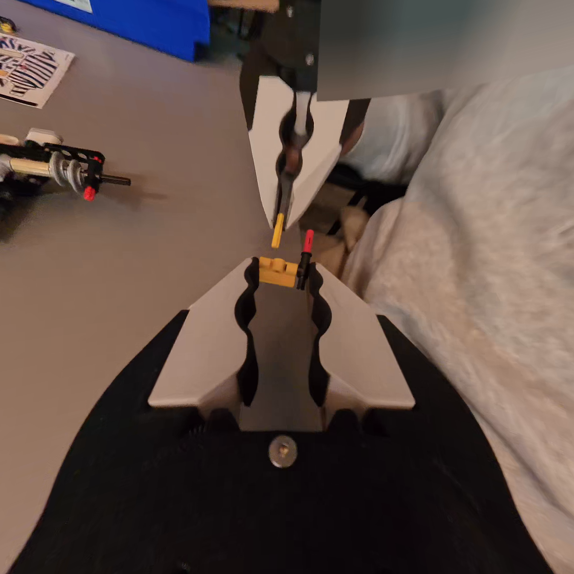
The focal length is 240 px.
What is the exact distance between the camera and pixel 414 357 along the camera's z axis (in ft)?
0.250

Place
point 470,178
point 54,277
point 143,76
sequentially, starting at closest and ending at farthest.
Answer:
1. point 54,277
2. point 470,178
3. point 143,76

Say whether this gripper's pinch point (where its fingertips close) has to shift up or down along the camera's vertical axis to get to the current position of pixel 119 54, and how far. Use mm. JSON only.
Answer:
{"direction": "up", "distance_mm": 261}

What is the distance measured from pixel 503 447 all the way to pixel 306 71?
260 mm

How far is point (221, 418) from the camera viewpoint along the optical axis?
0.193ft

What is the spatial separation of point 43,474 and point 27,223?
0.486 feet

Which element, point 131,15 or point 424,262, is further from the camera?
point 131,15

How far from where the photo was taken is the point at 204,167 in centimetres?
24.1

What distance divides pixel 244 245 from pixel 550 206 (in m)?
0.207

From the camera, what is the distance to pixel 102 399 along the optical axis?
0.064 metres

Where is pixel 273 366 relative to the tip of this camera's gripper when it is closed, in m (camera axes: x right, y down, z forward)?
(-0.010, 0.069, 0.015)

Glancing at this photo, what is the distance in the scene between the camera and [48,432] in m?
0.114

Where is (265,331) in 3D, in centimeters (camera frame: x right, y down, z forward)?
(-1.6, 3.3, 17.8)

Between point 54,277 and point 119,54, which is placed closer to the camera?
point 54,277

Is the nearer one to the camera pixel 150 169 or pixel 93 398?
pixel 93 398

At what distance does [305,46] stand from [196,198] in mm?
137

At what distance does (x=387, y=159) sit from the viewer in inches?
11.07

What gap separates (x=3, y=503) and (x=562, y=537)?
0.266 meters

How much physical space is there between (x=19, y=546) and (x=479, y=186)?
0.311m

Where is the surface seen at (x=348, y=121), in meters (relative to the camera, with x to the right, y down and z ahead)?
(0.040, -0.108, 0.157)

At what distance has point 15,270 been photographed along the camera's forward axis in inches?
5.60

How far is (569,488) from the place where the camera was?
0.370 ft

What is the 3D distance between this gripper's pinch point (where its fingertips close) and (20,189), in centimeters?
18.5

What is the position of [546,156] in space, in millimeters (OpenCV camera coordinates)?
(160, -81, 149)

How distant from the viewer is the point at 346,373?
0.071 meters

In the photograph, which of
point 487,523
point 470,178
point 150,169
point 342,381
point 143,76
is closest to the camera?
point 487,523

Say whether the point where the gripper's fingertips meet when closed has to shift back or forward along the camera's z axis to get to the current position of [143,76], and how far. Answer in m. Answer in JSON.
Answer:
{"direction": "forward", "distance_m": 0.127}
